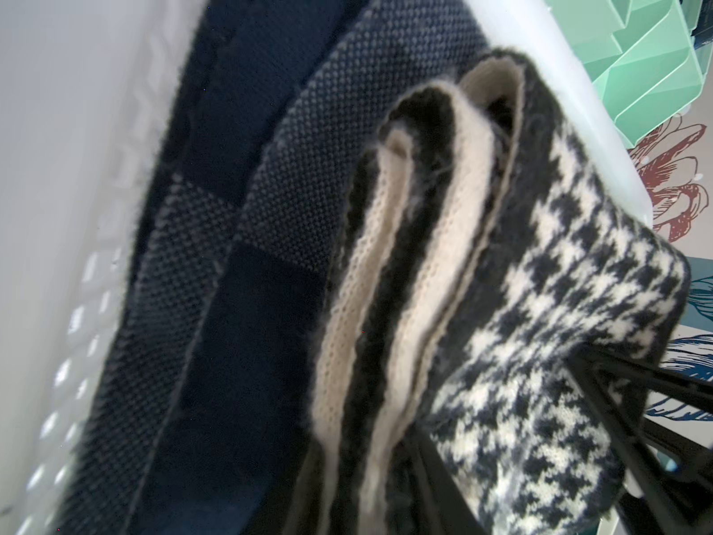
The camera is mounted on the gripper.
1. how far the mint green organiser at (631, 39) from gripper fingers
[m]
roughly 0.354 meters
